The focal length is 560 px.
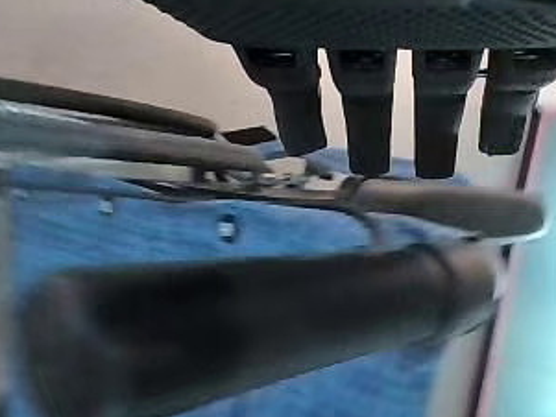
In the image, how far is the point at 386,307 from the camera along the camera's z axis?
13.1cm

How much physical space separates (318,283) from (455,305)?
1.85 inches

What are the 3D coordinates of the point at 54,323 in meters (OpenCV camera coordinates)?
(-0.032, 0.017, 0.093)

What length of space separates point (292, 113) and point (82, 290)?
2.79 inches

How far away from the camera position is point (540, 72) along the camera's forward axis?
112 millimetres

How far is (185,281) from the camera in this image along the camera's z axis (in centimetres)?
10.1

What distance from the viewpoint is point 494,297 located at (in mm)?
159

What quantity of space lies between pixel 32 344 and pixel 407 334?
3.13 inches

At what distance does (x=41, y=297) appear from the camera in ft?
0.32

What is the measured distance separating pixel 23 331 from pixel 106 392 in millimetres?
22

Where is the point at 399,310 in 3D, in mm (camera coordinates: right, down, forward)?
(29, 25, 133)

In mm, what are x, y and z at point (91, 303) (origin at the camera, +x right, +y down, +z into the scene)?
(-26, 14, 91)

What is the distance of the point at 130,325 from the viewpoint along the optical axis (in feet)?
0.29

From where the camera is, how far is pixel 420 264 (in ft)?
0.47

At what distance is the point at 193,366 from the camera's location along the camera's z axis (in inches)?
3.67

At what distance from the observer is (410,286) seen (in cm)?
13.7
